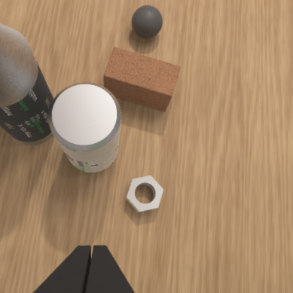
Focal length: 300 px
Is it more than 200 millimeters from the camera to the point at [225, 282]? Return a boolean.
True
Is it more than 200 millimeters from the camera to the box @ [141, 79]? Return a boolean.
True
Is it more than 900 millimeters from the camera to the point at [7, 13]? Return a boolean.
False
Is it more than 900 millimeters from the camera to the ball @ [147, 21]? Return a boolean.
False
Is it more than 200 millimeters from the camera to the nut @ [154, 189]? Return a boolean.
True
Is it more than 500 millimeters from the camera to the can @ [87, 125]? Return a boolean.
False
